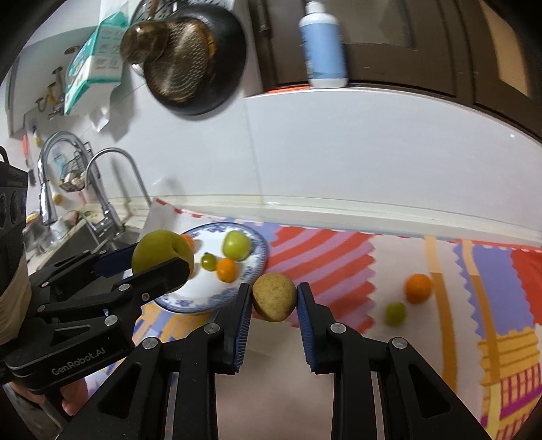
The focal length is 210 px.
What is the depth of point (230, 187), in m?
0.410
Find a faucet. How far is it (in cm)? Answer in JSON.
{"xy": [102, 226], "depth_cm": 47.3}
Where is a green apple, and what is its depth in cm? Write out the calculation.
Position in the image: (236, 245)
Opposite edges: (224, 240), (250, 250)
Size in the image = √((250 − 224)² + (250 − 240)²) = 28 px
Physical size ≈ 4.5 cm
Distance = focal length × physical size / size in the image = 210 × 4.5 / 28 = 33.8 cm
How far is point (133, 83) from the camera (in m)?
0.306
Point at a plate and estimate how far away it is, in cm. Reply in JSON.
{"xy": [204, 292], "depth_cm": 29.4}
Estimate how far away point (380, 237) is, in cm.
32.7
